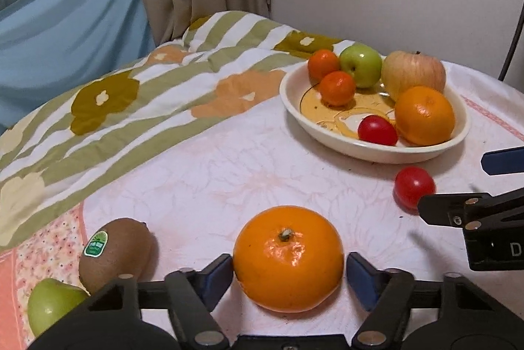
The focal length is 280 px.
If a box is put right beside the large orange at x=288, y=252 on its right-hand side in the picture, is it horizontally closer to the kiwi than the large orange at x=288, y=252 is? -> no
If both were identical tools, which would look smaller to this wrist camera, the green apple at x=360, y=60 or the red tomato at x=413, y=182? -> the green apple
After exchanging the positions of the red tomato at x=413, y=182 and the green apple, would the camera see the green apple as the nearer of the two? -> yes
If a sideways scanning beam hits the large orange at x=288, y=252 after the kiwi, is it travelling toward the right or left? -> right
